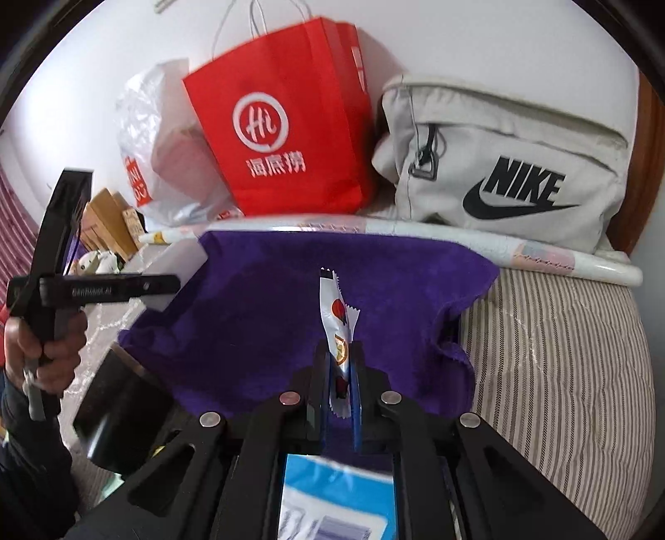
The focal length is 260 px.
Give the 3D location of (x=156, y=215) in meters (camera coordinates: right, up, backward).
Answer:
(-0.339, 0.127, -0.380)

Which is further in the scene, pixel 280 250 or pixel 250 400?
pixel 280 250

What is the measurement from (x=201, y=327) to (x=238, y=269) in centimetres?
9.3

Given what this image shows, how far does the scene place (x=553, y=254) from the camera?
0.664 ft

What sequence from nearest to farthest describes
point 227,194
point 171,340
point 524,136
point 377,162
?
point 524,136 < point 171,340 < point 377,162 < point 227,194

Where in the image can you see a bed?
(560, 332)

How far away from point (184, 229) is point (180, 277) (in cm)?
21.3

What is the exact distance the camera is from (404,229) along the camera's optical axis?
0.259 m

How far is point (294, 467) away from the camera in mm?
107

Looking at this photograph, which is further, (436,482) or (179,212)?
(179,212)

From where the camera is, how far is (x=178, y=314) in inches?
10.80

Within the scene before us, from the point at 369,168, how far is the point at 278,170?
0.409 feet

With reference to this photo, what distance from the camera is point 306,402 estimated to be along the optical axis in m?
0.074

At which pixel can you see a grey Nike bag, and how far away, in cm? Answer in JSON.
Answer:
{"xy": [498, 165], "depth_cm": 19.8}

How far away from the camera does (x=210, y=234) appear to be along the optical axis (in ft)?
1.087

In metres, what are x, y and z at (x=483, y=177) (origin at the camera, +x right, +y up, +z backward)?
(0.147, 0.107, -0.212)

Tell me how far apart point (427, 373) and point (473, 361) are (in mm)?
48

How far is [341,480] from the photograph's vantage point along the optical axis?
0.325ft

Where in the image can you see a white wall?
(478, 38)

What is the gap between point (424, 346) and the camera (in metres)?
0.195

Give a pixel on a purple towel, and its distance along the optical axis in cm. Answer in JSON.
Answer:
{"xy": [270, 316], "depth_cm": 25.4}

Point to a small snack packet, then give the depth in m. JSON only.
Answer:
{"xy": [337, 332], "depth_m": 0.107}

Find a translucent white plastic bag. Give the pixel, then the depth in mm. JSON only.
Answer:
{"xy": [158, 158], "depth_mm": 299}
